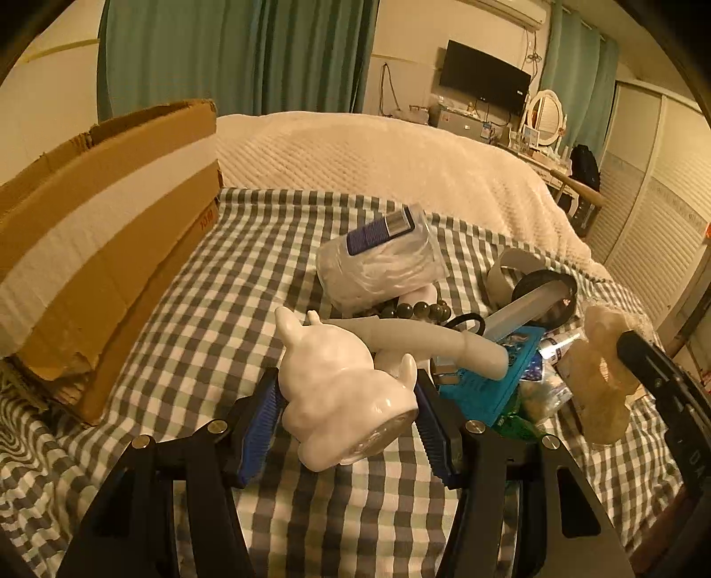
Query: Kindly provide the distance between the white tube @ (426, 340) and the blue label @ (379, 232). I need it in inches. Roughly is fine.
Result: 3
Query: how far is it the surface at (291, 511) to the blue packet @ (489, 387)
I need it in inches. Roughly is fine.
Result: 5
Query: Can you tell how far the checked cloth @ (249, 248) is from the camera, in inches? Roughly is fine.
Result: 10
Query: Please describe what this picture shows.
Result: A gripper holds a glossy white animal figurine above a checked cloth scattered with assorted items, with a cardboard box to the left and a bedroom in the background.
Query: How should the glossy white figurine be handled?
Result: It should be held gently but securely, as its smooth surface may slip and it could be damaged if dropped.
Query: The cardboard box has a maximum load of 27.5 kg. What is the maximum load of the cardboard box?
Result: The maximum load of the cardboard box is 27.5 kg.
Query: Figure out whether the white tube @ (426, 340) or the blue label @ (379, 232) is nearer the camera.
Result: white tube
